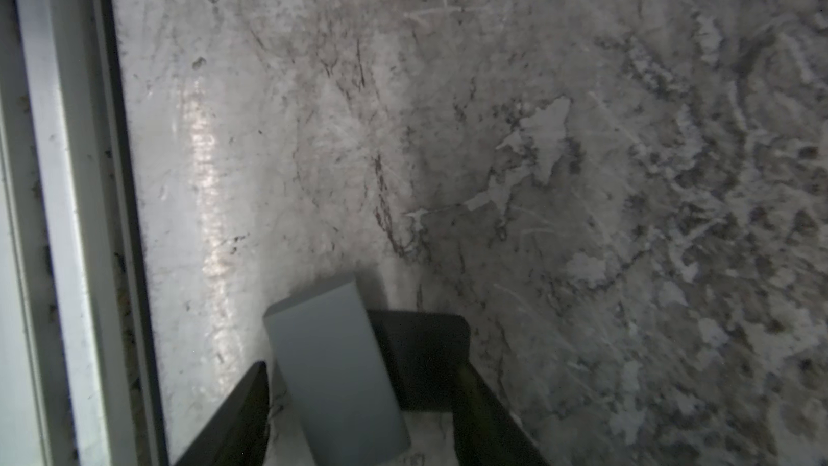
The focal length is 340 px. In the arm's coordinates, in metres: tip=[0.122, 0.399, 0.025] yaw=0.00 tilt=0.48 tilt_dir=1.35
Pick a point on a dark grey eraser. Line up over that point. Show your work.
Dark grey eraser: pixel (352, 386)
Where the gripper would land: (365, 385)
Gap right in the image ≈ -0.004 m
Gap up in the image ≈ 0.003 m
Image right, in the arm's axes = (cos(yaw), sin(yaw)) = (cos(0.00), sin(0.00)) = (1.000, 0.000)
Image up, in the arm's axes = (-sin(yaw), cos(yaw)) = (0.000, 1.000)
Move = gap right × image right + gap up × image up = -0.004 × (1.000, 0.000) + 0.003 × (0.000, 1.000) = (-0.004, 0.003) m
New position = tip + move = (0.122, 0.399) + (-0.004, 0.003) = (0.118, 0.402) m
Length of the move = √((-0.004)² + 0.003²) = 0.005 m
Lined up to begin with (within 0.02 m)? 0.005 < 0.02, so yes
